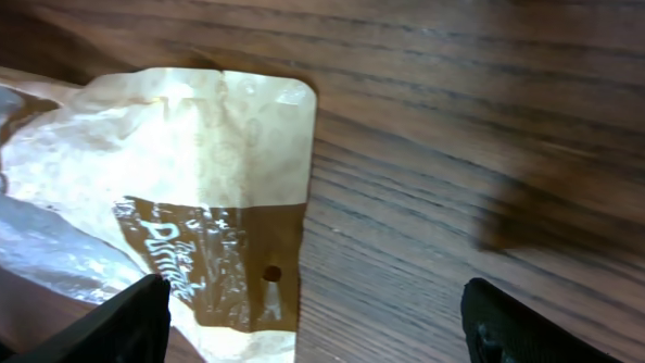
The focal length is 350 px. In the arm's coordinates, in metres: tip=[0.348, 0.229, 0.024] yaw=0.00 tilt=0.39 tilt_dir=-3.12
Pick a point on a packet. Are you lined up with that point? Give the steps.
Packet: pixel (163, 161)
Spot straight below the gripper: (359, 232)
Error right in the picture: about -0.066 m
Error up in the picture: about 0.022 m
Picture right, in the arm's axes = (cos(yaw), sin(yaw)) = (cos(0.00), sin(0.00)) = (1.000, 0.000)
Picture up, in the arm's axes = (-sin(yaw), cos(yaw)) = (0.000, 1.000)
Move = error right * picture right + error up * picture up = -0.066 * (1.000, 0.000) + 0.022 * (0.000, 1.000) = (-0.066, 0.022) m
Target = tip + move = (0.348, 0.229) + (-0.066, 0.022) = (0.282, 0.251) m
Length of the move = sqrt((-0.066)^2 + 0.022^2) = 0.070 m
Lined up (within 0.02 m)? 0.070 >= 0.02, so no
